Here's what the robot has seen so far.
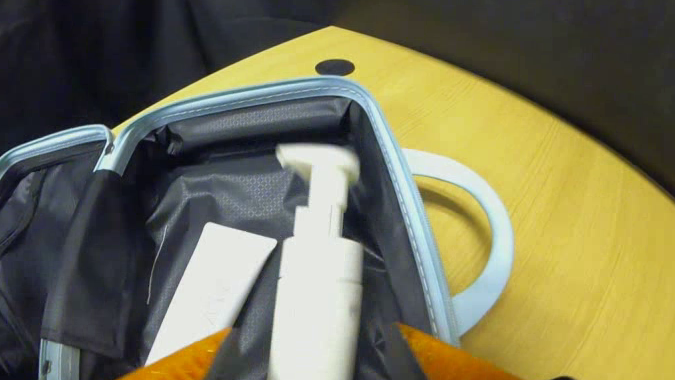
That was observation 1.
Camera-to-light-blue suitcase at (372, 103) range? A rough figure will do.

9 inches

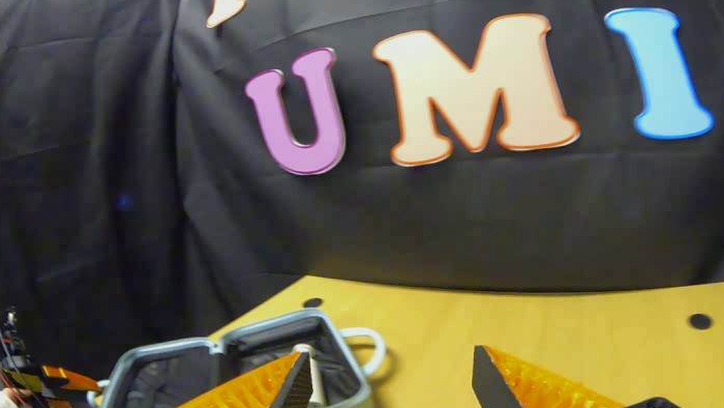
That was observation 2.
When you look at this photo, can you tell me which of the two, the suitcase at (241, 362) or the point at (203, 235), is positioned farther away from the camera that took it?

the point at (203, 235)

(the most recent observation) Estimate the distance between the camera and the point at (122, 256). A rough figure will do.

33 inches

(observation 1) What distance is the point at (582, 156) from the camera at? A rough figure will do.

12 inches

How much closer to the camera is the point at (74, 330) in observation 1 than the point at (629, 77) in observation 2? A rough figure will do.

11 inches

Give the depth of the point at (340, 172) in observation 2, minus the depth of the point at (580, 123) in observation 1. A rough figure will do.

16 inches

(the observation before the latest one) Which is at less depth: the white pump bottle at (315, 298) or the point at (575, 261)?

the white pump bottle at (315, 298)

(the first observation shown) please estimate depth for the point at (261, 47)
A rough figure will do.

23 inches

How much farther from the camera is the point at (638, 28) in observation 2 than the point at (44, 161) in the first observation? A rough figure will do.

5 inches

